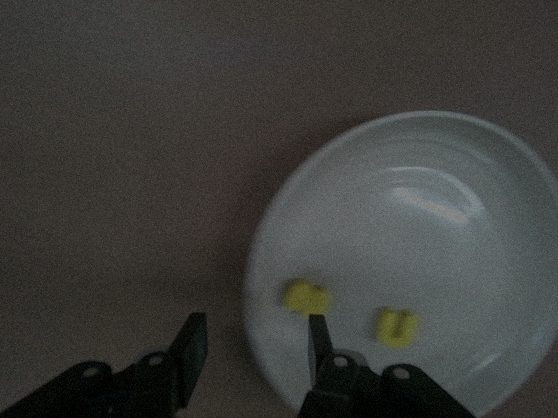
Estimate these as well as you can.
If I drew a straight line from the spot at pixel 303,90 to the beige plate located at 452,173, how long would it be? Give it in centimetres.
10.4 centimetres
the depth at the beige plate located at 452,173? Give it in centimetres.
20.5 centimetres
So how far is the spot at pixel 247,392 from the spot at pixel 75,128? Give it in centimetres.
18.8 centimetres
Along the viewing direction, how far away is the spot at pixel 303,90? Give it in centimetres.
19.2 centimetres
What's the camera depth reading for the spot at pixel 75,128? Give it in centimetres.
18.0 centimetres
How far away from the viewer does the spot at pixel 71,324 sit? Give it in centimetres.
19.6 centimetres
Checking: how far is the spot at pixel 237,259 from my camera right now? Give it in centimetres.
20.2 centimetres
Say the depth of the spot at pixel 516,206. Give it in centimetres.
21.0 centimetres
